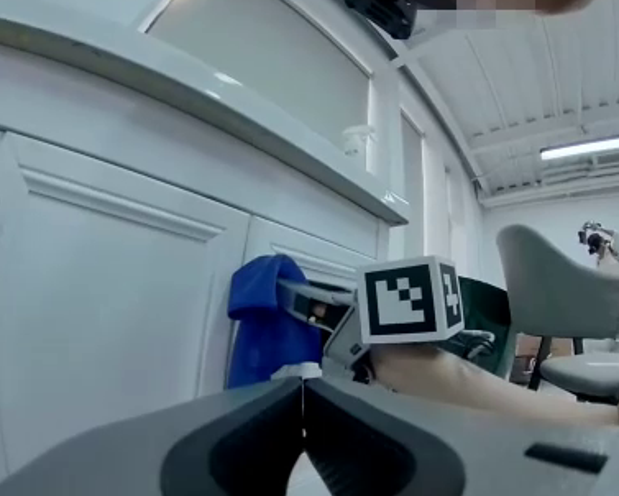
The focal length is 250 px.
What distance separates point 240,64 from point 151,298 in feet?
4.150

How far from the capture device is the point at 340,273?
1.340ft

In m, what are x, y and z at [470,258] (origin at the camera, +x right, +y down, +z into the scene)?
(1.998, 0.119, 2.792)

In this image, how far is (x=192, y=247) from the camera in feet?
0.834

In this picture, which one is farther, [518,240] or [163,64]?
[518,240]

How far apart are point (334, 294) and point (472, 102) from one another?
3054 mm

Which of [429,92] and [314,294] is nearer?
[314,294]

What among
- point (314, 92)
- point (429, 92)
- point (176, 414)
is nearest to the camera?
point (176, 414)

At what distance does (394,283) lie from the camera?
181mm

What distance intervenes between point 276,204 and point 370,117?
181.9cm

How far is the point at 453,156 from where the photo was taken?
9.092 ft

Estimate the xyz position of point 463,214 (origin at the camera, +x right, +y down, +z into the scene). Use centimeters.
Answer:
(189.9, -42.6, 278.9)

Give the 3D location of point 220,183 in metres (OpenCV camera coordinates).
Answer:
(-0.105, -0.078, 0.280)

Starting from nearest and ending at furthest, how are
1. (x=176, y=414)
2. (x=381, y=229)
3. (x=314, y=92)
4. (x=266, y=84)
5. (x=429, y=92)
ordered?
(x=176, y=414)
(x=381, y=229)
(x=266, y=84)
(x=314, y=92)
(x=429, y=92)

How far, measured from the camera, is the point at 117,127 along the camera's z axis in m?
0.202

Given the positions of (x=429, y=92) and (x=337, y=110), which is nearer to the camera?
(x=337, y=110)

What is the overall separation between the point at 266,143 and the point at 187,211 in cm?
13.7

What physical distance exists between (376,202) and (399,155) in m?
1.494

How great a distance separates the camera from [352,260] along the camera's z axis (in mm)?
430

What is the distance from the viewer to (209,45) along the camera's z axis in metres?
0.927

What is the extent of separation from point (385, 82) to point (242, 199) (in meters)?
2.109

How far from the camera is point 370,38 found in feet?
5.451

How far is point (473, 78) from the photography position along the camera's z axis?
190.2 centimetres
